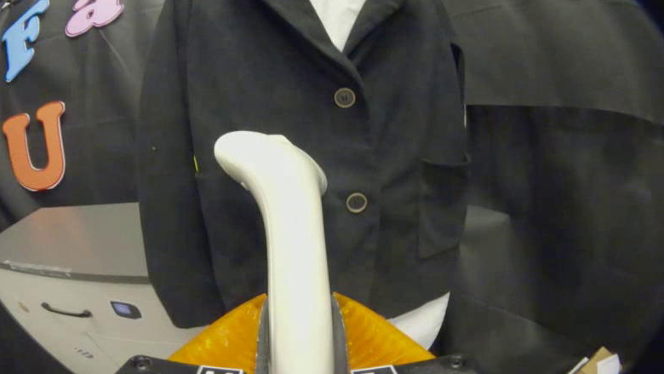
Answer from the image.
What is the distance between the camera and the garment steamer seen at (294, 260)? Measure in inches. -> 4.9 inches
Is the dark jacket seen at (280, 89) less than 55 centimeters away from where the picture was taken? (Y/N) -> Y
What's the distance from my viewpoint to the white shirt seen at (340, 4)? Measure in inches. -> 10.7 inches
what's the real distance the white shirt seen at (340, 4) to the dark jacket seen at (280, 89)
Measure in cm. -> 16.7 centimeters
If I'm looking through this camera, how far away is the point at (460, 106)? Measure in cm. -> 35.0 centimeters
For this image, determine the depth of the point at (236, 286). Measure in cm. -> 26.5 centimeters
